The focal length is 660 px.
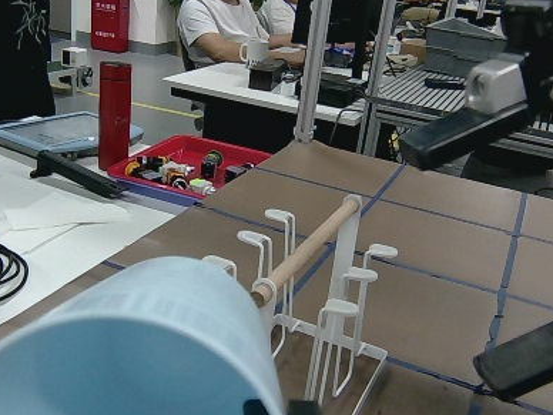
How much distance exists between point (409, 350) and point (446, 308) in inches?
4.84

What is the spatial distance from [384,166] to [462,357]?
0.656 meters

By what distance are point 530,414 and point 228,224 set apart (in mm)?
500

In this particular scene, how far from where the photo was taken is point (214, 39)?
2.659m

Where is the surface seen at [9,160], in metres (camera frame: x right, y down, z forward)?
(-0.557, -0.098, 1.350)

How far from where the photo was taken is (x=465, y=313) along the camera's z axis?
852 mm

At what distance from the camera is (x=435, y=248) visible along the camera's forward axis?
1.023 meters

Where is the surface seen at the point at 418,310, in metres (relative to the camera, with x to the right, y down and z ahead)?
(0.178, 0.129, 0.845)

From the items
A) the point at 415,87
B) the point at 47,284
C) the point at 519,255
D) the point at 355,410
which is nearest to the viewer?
the point at 355,410

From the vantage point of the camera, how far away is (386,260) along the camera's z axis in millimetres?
963

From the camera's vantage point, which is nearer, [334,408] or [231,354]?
[231,354]

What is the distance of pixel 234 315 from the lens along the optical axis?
0.176m

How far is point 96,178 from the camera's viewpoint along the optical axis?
1240 mm

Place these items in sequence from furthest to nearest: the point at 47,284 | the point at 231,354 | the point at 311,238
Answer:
the point at 47,284, the point at 311,238, the point at 231,354

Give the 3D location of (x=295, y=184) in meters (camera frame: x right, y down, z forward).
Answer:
(0.034, -0.042, 1.205)

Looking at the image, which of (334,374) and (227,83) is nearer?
(334,374)

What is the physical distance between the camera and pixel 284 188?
3.883 ft

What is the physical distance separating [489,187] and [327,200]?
14.54 inches

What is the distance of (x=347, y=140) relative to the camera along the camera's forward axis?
2.088 meters

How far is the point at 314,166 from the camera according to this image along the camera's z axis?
1.314 meters

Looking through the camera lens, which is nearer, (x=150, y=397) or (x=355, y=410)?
(x=150, y=397)

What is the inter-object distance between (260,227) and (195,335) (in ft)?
2.848

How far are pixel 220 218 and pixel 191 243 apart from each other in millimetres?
98
